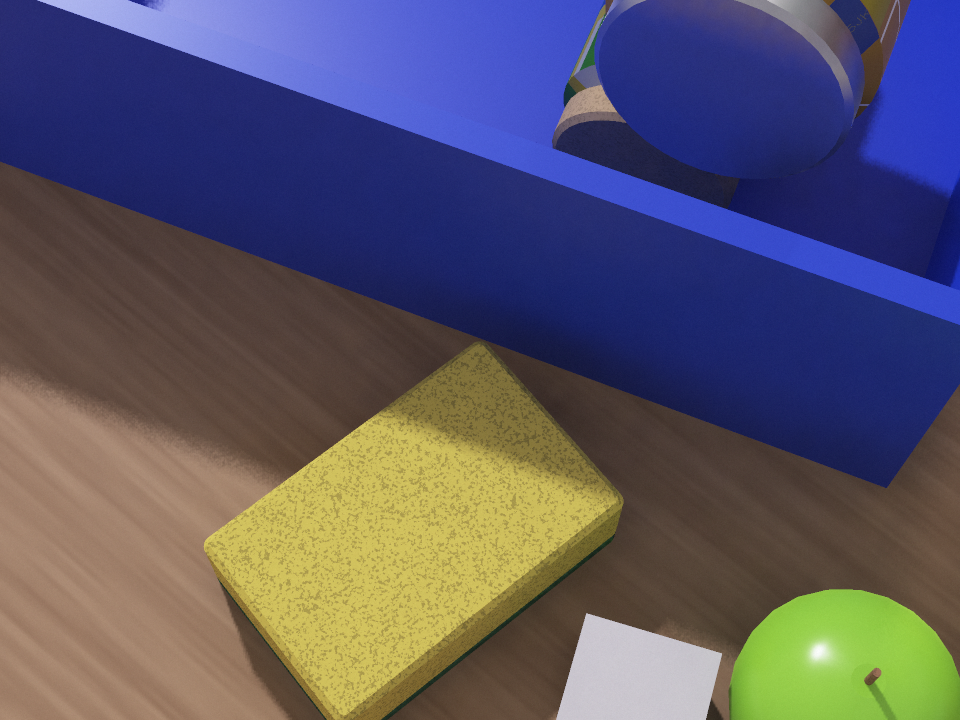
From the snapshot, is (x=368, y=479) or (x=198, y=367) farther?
(x=198, y=367)

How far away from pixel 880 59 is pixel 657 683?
0.187 m

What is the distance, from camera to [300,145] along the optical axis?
1.629 feet

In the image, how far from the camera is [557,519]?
19.95 inches

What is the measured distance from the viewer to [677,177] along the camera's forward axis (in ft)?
1.790

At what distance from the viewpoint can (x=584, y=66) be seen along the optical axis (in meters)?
0.549

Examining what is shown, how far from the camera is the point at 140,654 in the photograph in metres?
0.525

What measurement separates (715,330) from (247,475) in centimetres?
16.2

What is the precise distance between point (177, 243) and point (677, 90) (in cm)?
19.9

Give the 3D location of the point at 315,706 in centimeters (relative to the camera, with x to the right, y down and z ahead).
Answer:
(-5.1, 10.7, 51.6)

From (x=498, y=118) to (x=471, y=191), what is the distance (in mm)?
128

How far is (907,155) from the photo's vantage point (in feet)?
1.962

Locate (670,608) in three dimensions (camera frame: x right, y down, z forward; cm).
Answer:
(6.1, 7.9, 53.3)

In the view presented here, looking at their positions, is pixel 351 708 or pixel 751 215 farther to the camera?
pixel 751 215

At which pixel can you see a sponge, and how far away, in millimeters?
(415, 538), 504 millimeters

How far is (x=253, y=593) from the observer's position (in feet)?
1.629

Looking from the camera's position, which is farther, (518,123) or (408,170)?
(518,123)

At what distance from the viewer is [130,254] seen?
0.582 m
